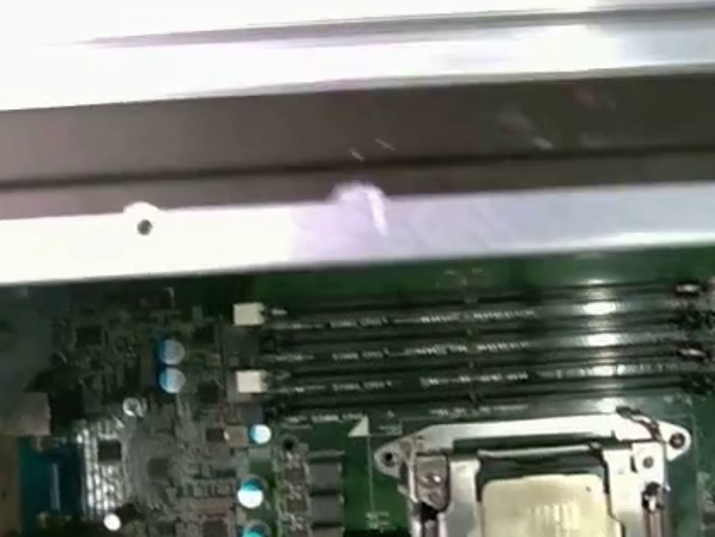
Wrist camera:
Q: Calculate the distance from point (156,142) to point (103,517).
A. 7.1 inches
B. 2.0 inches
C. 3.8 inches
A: A
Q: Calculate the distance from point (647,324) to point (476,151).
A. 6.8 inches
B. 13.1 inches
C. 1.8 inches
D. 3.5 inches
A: A
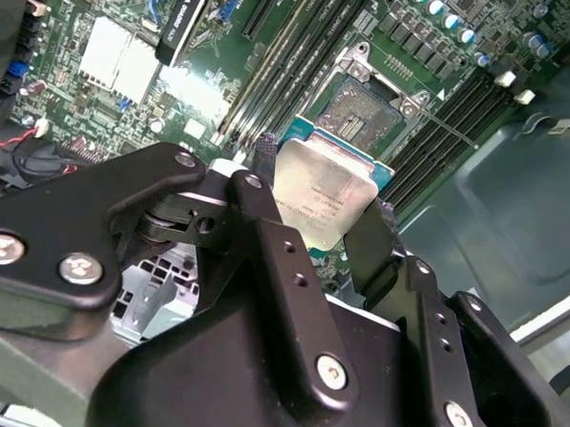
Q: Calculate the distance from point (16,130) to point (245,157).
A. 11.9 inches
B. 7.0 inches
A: B
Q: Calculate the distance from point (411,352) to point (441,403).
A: 0.6 inches.
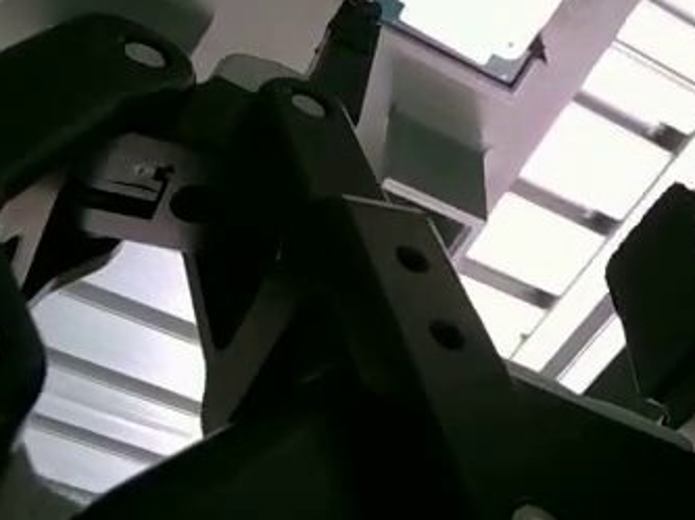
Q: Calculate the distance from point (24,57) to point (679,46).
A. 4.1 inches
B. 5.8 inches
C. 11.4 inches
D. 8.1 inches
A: D
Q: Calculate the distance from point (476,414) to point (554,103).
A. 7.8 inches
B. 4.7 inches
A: A
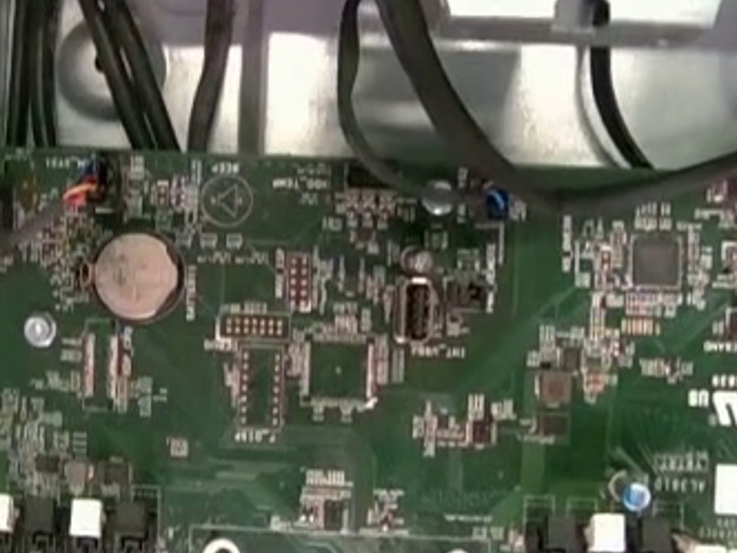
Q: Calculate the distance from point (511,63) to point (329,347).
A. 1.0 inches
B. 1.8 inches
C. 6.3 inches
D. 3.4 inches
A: D
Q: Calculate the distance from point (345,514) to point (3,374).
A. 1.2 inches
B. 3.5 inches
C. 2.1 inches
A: B
